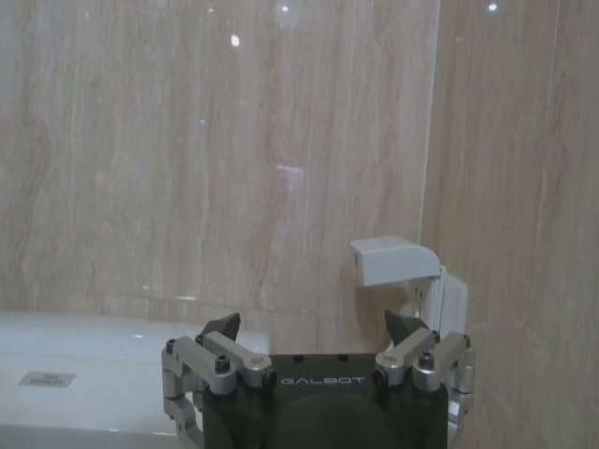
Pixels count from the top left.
**Question:** the point at (456, 94) vs the point at (271, 372), which is further away
**Answer:** The point at (456, 94).

**Question:** Distance from the point at (11, 271) to the glossy wall tiles located at (280, 140)?
**Answer:** 46.7 centimeters.

**Question:** What's the camera's distance to the point at (11, 271)?
**Answer:** 48.9 centimeters.

**Question:** Please verify whether the lens is less than 26 centimeters from the glossy wall tiles located at (280, 140). Reply YES or NO.
**Answer:** NO.

**Question:** please estimate depth for the point at (448, 64)
**Answer:** 50.9 centimeters.

